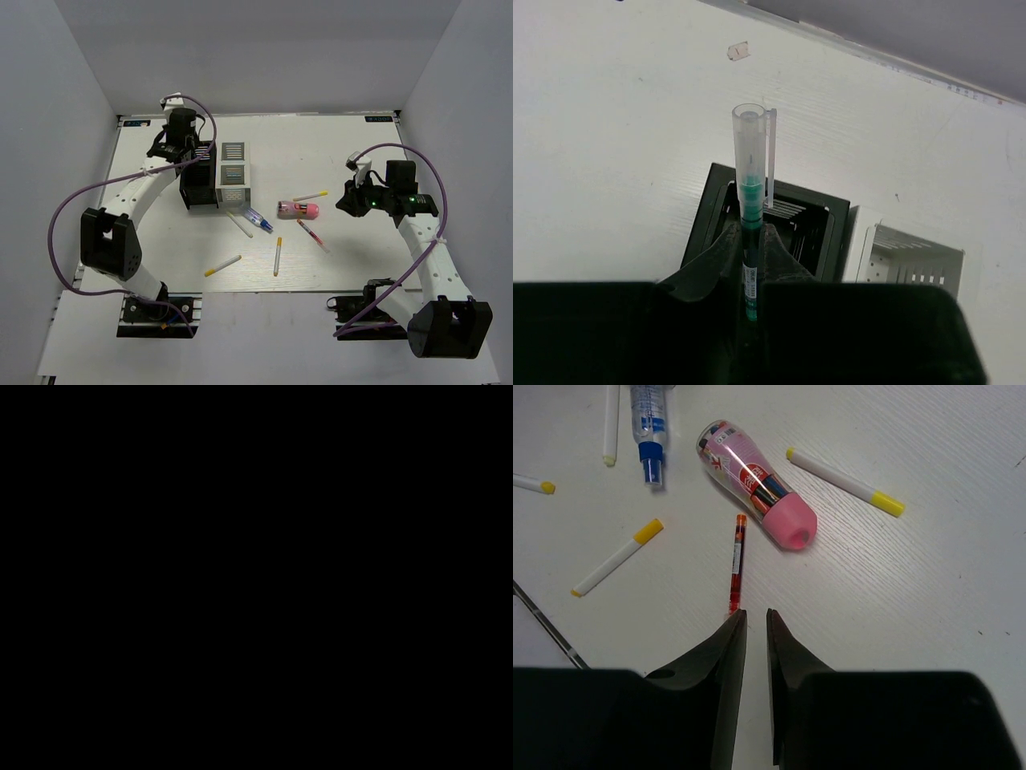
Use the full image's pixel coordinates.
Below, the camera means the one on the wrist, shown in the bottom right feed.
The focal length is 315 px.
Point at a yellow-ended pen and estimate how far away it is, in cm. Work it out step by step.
Location: (846, 483)
Endpoints: (786, 451), (903, 512)
Size in the image = sqrt((903 - 786)**2 + (512 - 451)**2) = 132 px
Real size ~ 12.4 cm
Distance from the camera = focal length * real size / size in the image = 315 * 12.4 / 132 = 29.6 cm
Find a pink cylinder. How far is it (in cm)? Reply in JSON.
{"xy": [761, 484], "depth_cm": 26.8}
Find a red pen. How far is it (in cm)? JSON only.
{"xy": [737, 565], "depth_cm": 30.5}
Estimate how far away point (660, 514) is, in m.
0.327
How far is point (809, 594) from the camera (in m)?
0.299
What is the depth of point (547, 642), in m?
0.339
